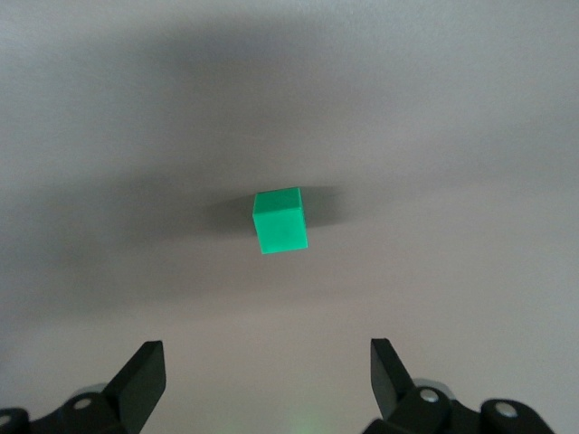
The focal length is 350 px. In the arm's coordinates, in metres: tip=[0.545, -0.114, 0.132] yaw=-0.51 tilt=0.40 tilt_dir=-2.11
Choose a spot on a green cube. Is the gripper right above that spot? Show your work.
Green cube: pixel (278, 210)
Spot straight below the gripper: (276, 231)
Offset right in the image ≈ 0.002 m
Offset up in the image ≈ 0.016 m
Image right, in the arm's axes = (cos(yaw), sin(yaw)) = (cos(-0.51), sin(-0.51)) = (0.873, -0.488)
Image up, in the arm's axes = (-sin(yaw), cos(yaw)) = (0.488, 0.873)
Move = offset right × image right + offset up × image up = 0.002 × (0.873, -0.488) + 0.016 × (0.488, 0.873) = (0.010, 0.013) m
New position = tip + move = (0.545, -0.114) + (0.010, 0.013) = (0.555, -0.101) m
Distance to move = √(0.010² + 0.013²) = 0.016 m
Lined up (within 0.02 m)? 0.016 < 0.02, so yes
